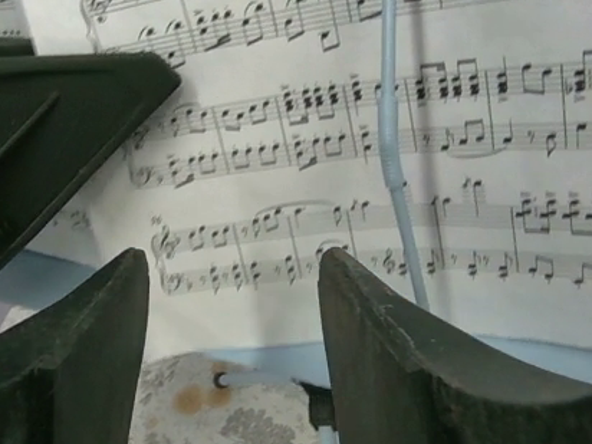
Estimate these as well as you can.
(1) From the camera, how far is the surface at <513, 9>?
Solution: 150 mm
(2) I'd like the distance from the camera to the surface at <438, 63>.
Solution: 166 mm
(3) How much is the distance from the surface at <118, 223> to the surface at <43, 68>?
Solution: 78 mm
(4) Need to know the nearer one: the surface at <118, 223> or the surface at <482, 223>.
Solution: the surface at <482, 223>
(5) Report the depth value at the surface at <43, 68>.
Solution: 171 mm
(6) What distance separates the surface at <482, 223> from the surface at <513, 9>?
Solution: 62 mm
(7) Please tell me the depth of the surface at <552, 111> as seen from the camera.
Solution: 159 mm
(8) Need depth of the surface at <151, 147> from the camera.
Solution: 216 mm
